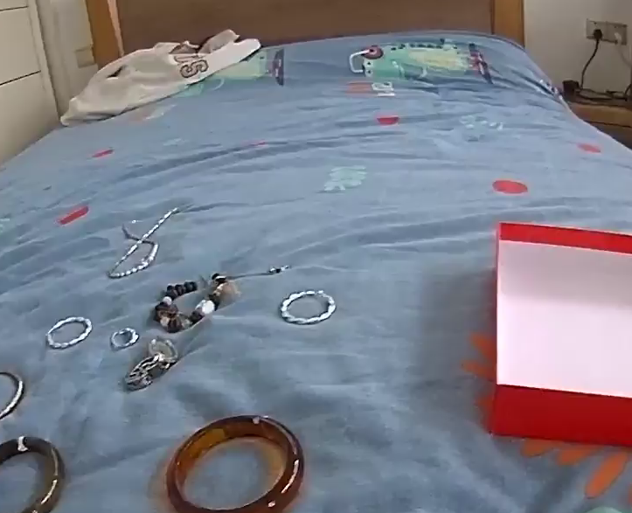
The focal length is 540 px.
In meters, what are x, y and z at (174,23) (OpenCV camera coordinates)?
(-0.508, -0.898, 1.843)

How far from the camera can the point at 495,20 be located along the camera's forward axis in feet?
5.62

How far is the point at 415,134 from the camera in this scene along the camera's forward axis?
33.92 inches

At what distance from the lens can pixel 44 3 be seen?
1871 millimetres

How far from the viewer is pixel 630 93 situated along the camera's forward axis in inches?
70.25

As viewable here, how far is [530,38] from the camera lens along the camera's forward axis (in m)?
1.77

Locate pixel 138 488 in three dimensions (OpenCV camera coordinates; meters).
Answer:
(-0.100, 0.125, 0.267)

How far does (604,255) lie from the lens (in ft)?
1.33

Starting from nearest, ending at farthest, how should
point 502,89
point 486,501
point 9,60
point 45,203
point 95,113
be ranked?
point 486,501 < point 45,203 < point 502,89 < point 95,113 < point 9,60

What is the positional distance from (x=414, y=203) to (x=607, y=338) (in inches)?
11.24

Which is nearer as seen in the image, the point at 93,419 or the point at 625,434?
the point at 625,434

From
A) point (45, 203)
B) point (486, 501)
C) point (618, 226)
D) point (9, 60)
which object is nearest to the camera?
point (486, 501)

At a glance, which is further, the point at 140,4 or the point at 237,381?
the point at 140,4

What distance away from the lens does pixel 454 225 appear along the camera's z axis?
513 millimetres

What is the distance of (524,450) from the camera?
0.861ft

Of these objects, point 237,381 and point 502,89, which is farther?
point 502,89

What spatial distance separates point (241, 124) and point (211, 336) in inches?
28.71

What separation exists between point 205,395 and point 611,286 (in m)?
0.33

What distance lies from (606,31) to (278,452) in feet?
6.81

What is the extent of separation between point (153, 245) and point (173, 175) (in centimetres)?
24.4

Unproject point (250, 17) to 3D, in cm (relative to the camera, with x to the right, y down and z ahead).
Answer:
(-22.6, -87.9, 181.6)

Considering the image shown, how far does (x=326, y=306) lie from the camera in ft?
1.31

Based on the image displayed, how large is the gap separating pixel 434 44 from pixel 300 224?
117.5cm
